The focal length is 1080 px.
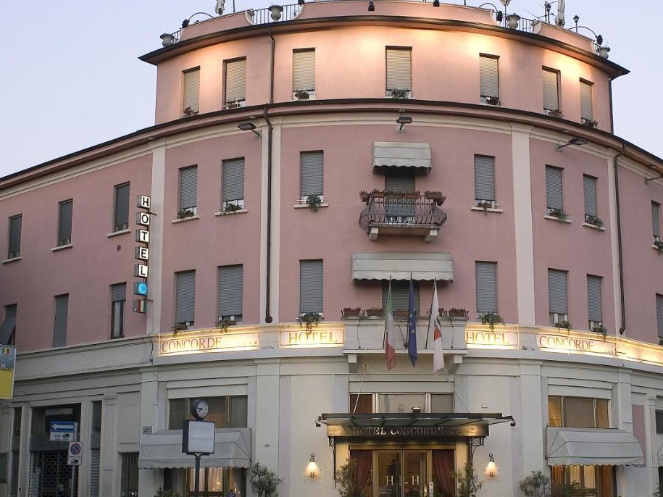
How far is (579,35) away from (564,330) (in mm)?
11674

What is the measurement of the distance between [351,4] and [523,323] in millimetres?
12455

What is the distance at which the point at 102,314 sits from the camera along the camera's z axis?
3999 cm

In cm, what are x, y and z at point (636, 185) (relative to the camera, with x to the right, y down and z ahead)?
(1164, -239, 4098)

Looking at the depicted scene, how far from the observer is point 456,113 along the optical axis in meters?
35.9

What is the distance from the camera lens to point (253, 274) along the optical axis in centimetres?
3563

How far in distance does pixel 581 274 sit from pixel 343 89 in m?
10.4

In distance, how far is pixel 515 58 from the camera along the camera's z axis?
3807cm

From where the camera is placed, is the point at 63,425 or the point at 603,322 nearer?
the point at 63,425

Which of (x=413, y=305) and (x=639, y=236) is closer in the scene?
(x=413, y=305)

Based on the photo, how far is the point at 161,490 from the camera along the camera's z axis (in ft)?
117

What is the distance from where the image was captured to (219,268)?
36.6 metres

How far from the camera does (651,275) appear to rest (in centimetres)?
4086

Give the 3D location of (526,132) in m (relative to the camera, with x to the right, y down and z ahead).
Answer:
(6.66, -3.95, 36.80)

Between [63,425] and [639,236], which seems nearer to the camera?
[63,425]

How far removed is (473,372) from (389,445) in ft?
11.6

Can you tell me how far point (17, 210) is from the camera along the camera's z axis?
1770 inches

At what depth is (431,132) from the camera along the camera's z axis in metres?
35.9

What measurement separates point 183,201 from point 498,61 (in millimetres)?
12097

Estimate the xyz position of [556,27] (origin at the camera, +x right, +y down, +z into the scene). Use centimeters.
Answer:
(830, -816, 3961)

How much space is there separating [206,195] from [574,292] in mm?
13049
